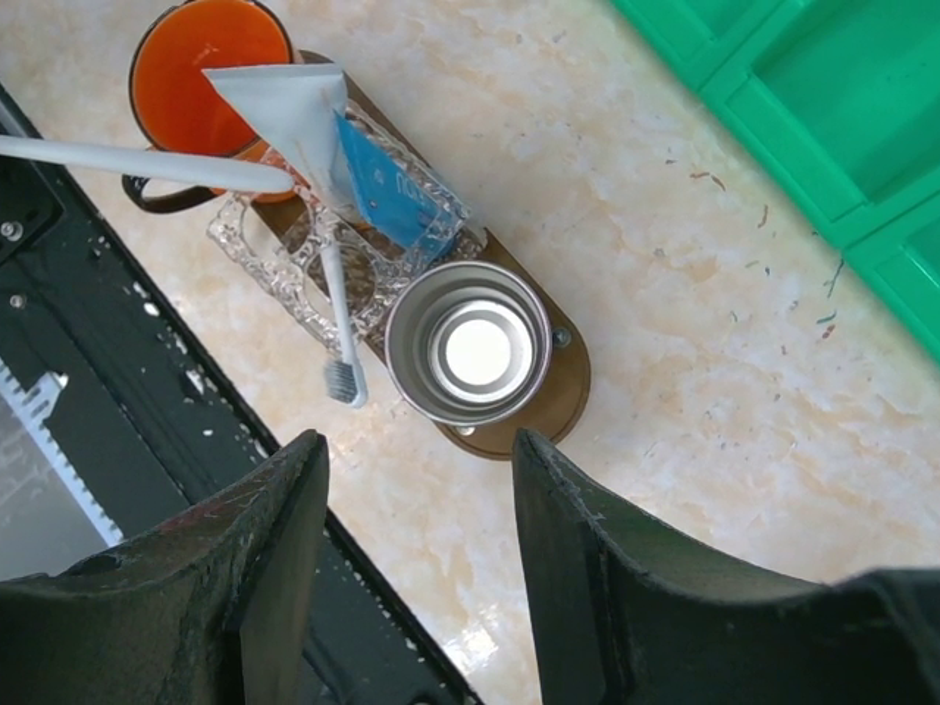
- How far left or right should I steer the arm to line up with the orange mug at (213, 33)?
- left 11.4cm
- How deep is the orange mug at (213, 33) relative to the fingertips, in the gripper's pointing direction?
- 26.7cm
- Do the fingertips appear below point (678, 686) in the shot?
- no
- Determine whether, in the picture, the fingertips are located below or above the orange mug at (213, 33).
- below
